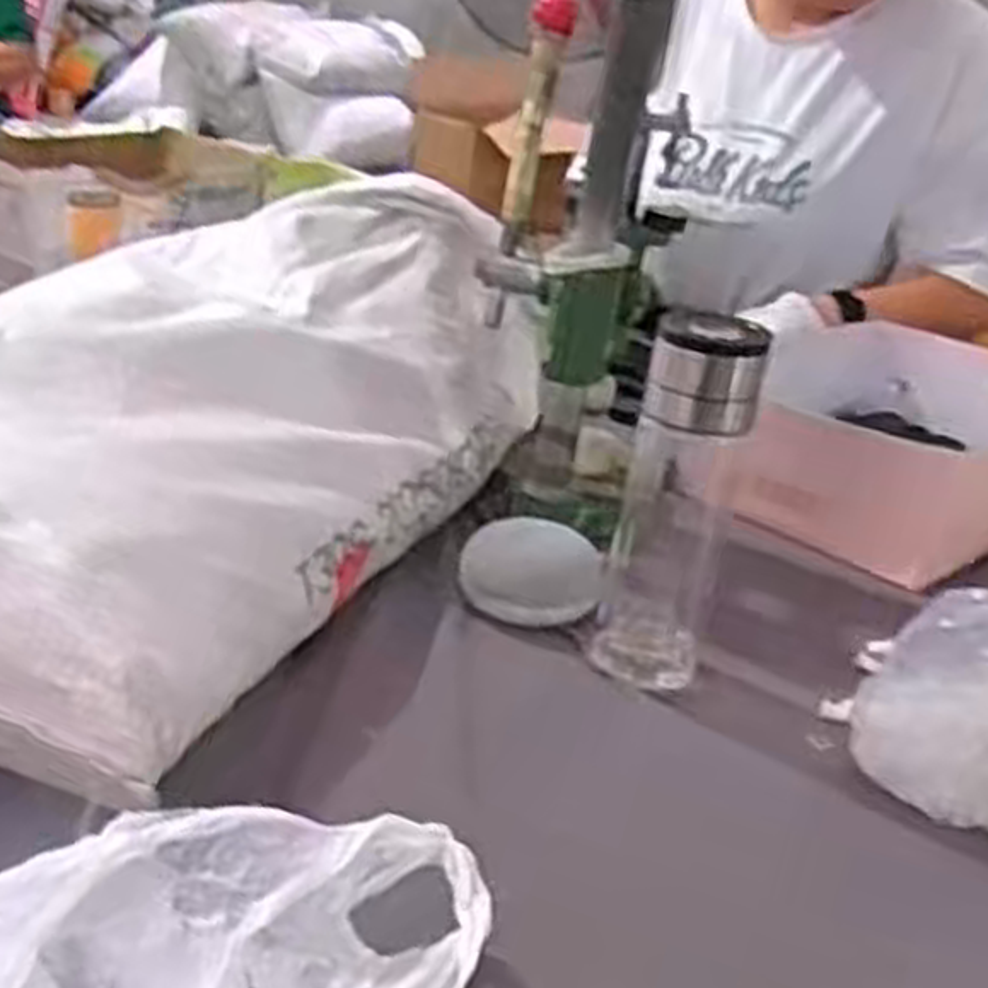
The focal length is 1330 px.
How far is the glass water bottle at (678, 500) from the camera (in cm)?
83.2
